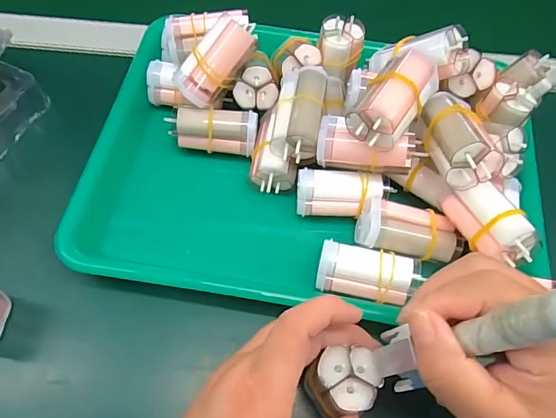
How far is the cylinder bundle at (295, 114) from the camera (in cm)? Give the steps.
Opposite edges: (312, 66), (296, 163)
Physical size: about 7.2 cm
Size in pixels = sqrt((312 - 296)^2 + (163 - 66)^2) = 98 px
Focal length: about 450 px
Depth = focal length * physical size / size in pixels = 450 * 7.2 / 98 = 33.1 cm
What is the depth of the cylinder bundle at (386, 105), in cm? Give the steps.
Opposite edges: (425, 55), (360, 141)
Physical size: about 7.0 cm
Size in pixels = sqrt((425 - 360)^2 + (141 - 55)^2) = 108 px
Depth = focal length * physical size / size in pixels = 450 * 7.0 / 108 = 29.2 cm
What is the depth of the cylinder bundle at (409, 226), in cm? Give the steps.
Opposite edges: (356, 219), (464, 244)
Physical size: about 7.6 cm
Size in pixels = sqrt((464 - 356)^2 + (244 - 219)^2) = 111 px
Depth = focal length * physical size / size in pixels = 450 * 7.6 / 111 = 30.8 cm
